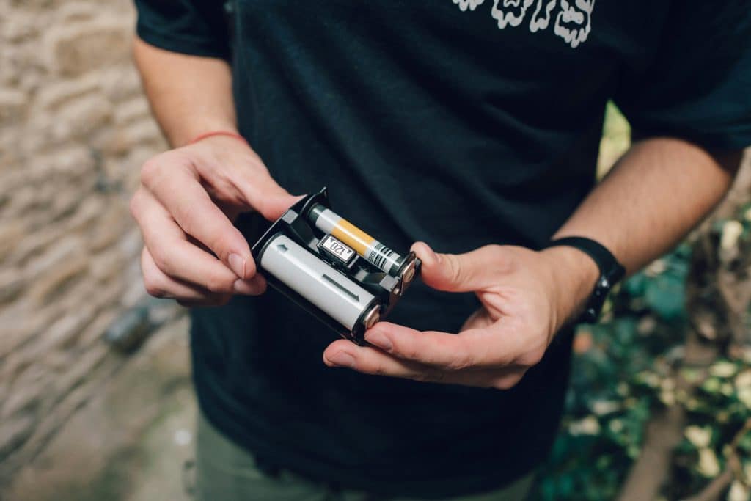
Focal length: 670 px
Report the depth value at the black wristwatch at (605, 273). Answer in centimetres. 38.5 centimetres.
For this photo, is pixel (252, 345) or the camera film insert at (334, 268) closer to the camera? The camera film insert at (334, 268).
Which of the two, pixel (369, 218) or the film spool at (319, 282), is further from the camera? Pixel (369, 218).
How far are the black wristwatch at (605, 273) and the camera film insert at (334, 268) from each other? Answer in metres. 0.169 metres.
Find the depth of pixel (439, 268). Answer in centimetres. 31.0 centimetres.
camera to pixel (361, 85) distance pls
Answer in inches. 14.1 inches.
